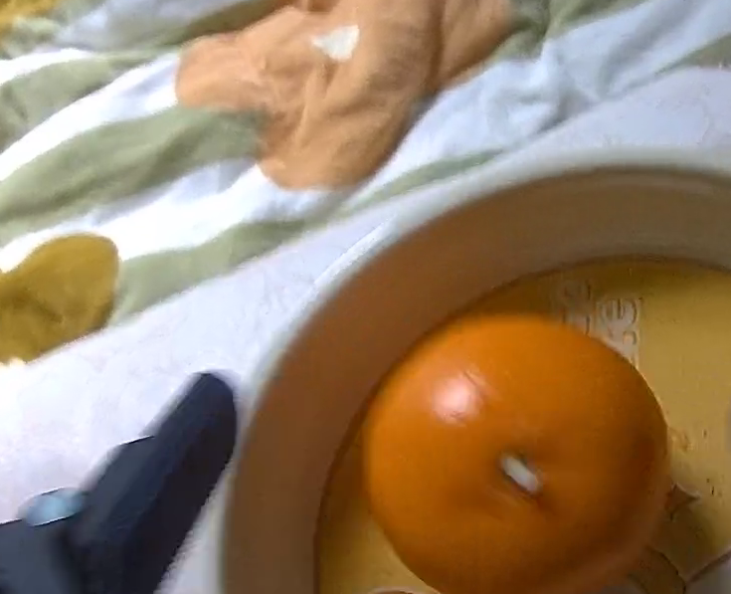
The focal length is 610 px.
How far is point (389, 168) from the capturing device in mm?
422

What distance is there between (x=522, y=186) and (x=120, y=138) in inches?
15.90

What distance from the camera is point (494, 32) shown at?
43.4cm

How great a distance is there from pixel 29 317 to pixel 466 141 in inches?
14.21

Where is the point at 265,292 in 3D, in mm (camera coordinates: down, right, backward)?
(-1, -34, -202)

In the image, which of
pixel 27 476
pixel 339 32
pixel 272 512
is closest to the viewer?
pixel 272 512

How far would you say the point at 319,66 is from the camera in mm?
451

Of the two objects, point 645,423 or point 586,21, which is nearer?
point 645,423

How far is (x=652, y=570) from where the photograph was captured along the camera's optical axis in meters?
0.127

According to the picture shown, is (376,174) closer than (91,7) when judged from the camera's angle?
Yes

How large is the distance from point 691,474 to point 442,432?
0.075 m

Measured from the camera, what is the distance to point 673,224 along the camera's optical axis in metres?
0.144

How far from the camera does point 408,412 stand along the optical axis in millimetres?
111

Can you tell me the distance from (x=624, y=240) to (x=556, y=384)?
0.066 metres

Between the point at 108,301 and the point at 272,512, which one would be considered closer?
the point at 272,512

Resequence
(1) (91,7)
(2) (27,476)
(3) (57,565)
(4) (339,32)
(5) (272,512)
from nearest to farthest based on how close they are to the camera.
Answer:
(3) (57,565)
(5) (272,512)
(2) (27,476)
(4) (339,32)
(1) (91,7)

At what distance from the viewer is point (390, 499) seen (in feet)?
0.369

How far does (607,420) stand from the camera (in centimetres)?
10.0

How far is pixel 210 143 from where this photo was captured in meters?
0.443

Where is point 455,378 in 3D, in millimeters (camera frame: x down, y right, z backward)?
(15, 16, -108)

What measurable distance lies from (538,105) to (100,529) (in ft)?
1.330

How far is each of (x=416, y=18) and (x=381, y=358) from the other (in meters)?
0.368

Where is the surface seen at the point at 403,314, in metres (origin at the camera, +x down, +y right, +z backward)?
(0.004, 0.009, -0.151)
